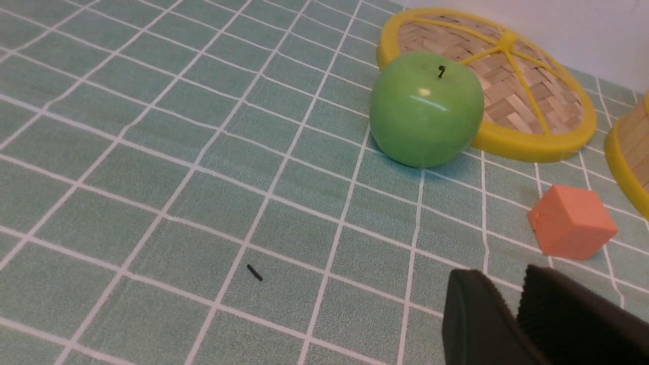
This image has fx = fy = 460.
Pick the farther one: the spot at [143, 161] or the spot at [222, 21]. -> spot at [222, 21]
Checking: how far is the spot at [174, 15] from my camera right now in cm? Roughly is fine. Digits only. -> 39
Distance of the spot at [323, 330] from camera < 17 cm? (yes/no) -> no
Compute the norm of the vector from the spot at [137, 334] to the spot at [222, 21]. Measure in cm. Roughly is fine. Digits only. -> 29
Does the camera see the spot at [324, 29] from a shorter distance than the spot at [137, 334]? (yes/no) -> no
